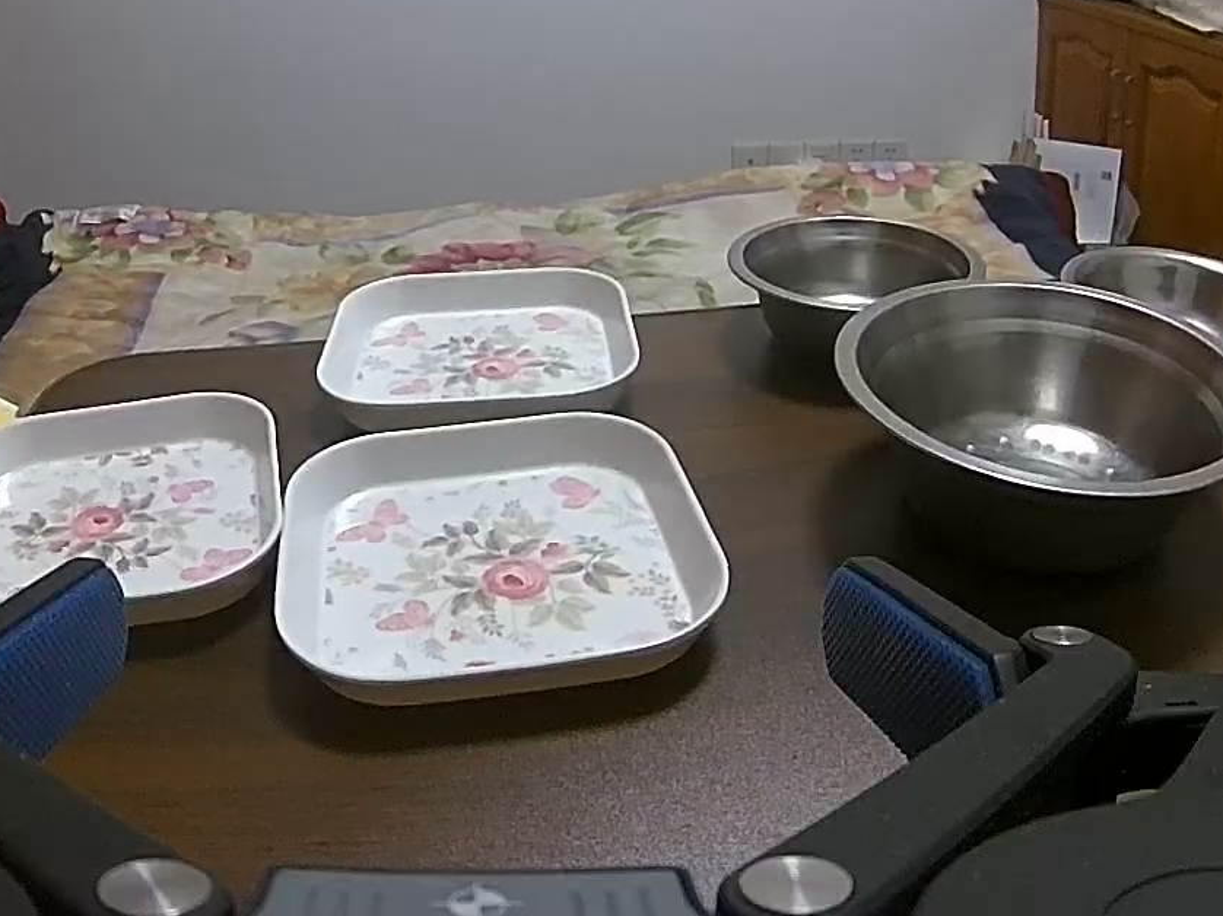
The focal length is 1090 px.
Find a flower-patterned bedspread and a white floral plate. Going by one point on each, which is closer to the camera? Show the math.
Flower-patterned bedspread: at (146, 276), depth ~ 137.5 cm
White floral plate: at (511, 553), depth ~ 39.4 cm
Depths: 39.4 < 137.5
Closer: white floral plate
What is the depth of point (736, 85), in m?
2.29
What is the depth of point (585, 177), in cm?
236.8
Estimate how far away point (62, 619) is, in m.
0.12
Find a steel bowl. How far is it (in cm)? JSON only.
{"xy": [1054, 422], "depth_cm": 43.0}
